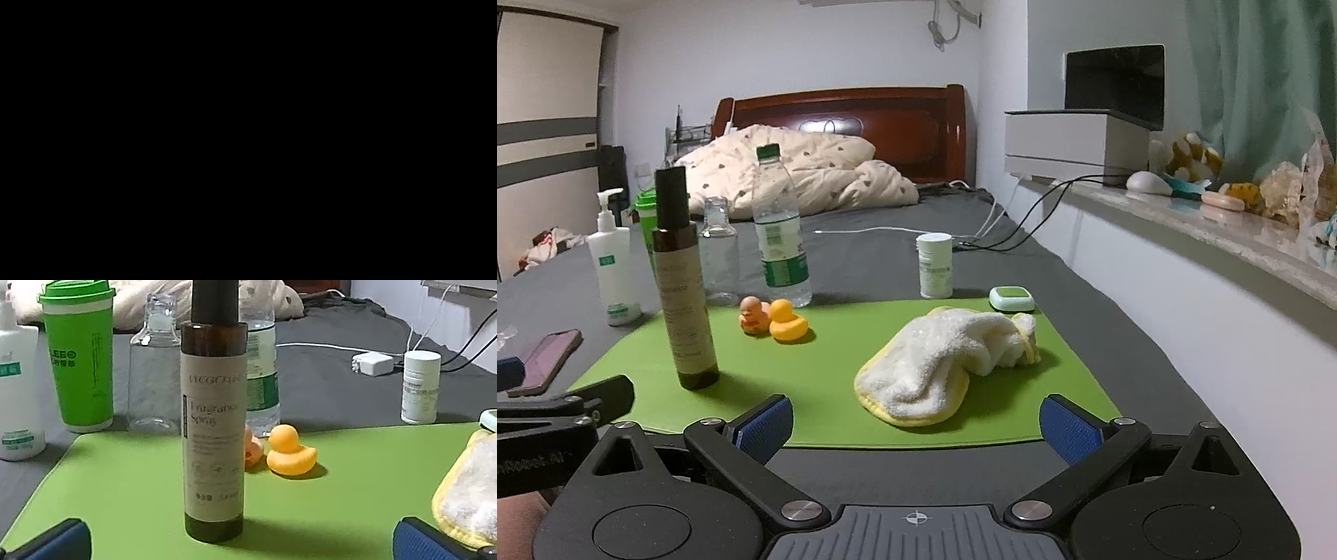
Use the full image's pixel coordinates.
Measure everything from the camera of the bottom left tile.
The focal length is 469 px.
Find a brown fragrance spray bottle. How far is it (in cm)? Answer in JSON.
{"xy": [214, 409], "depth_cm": 30.1}
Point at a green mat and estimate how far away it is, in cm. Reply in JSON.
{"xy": [335, 541], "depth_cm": 32.8}
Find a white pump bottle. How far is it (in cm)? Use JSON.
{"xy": [12, 384], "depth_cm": 43.4}
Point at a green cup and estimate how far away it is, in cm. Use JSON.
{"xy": [81, 352], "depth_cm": 49.9}
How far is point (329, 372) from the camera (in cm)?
79.0
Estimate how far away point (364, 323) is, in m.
1.341
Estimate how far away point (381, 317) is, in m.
1.505
